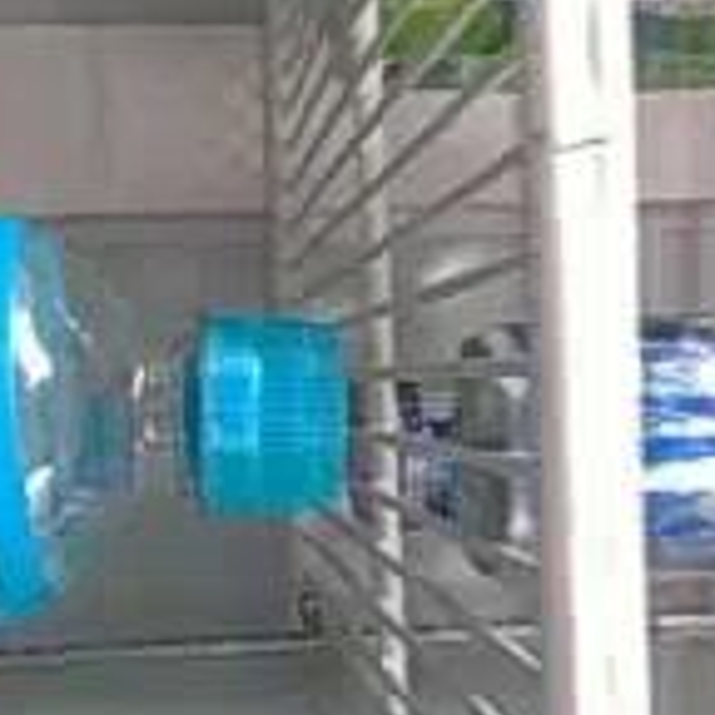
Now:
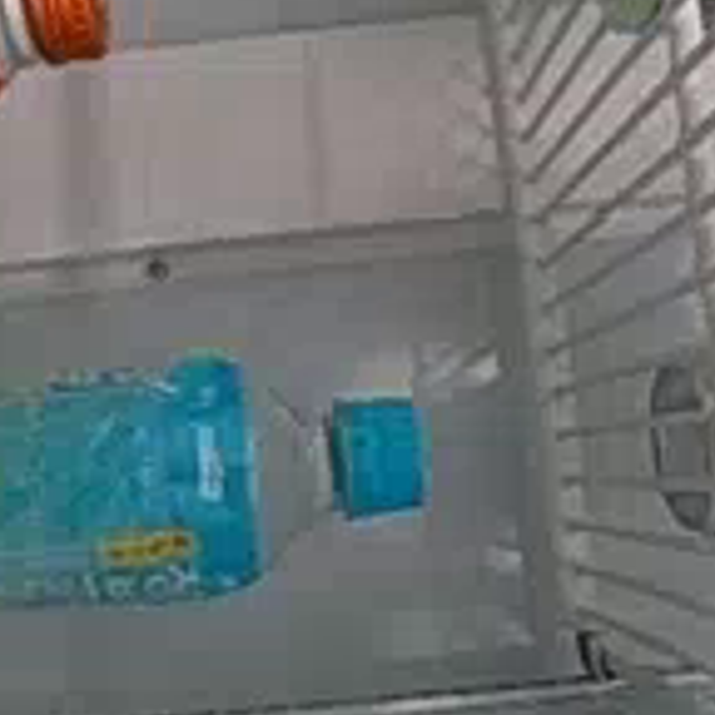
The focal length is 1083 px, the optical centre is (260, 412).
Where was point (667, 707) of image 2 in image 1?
[341, 666]
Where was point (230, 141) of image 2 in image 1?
[20, 123]
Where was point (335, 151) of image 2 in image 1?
[117, 141]
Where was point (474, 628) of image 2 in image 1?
[215, 584]
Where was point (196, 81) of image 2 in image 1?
out of view
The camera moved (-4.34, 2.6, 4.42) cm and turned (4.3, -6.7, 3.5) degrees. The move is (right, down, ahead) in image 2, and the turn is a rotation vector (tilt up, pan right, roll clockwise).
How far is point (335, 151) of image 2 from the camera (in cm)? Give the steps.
In image 1: (117, 141)
Lens distortion: small
With the camera's turn undone = (117, 141) rotated by (-4.3, 6.7, -3.5) degrees = (232, 233)
Shift in x = 232 - 335 = -103 px
Pixels from centre = 232 - 260 = -28 px
Depth = (focal length × move right - pixels from centre × move ahead) / shift = (1083 × (-4.34) - (-28) × 4.42) / (-103) = (-4700.22 - (-123.76)) / (-103) = -4576.46 / (-103) = 44.4 cm
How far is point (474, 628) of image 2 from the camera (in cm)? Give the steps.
In image 1: (215, 584)
Lens distortion: small
With the camera's turn undone = (215, 584) rotated by (-4.3, 6.7, -3.5) degrees = (355, 668)
Shift in x = 355 - 474 = -119 px
Pixels from centre = 355 - 260 = 95 px
Depth = (focal length × move right - pixels from centre × move ahead) / shift = (1083 × (-4.34) - 95 × 4.42) / (-119) = (-4700.22 - 419.9) / (-119) = -5120.12 / (-119) = 43.0 cm
